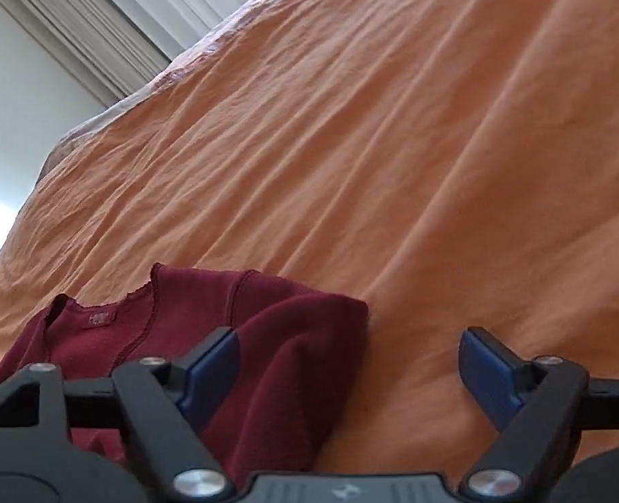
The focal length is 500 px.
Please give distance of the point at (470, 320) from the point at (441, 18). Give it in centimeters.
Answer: 22.1 centimeters
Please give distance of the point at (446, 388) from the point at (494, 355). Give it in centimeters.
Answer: 5.1 centimeters
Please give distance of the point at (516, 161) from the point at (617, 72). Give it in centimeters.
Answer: 5.7 centimeters
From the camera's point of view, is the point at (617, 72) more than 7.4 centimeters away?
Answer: Yes
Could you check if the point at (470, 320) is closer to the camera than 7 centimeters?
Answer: No
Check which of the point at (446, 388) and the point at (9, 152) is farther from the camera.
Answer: The point at (9, 152)
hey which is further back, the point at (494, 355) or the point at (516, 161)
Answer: The point at (516, 161)
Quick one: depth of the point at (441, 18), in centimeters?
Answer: 29.7 centimeters
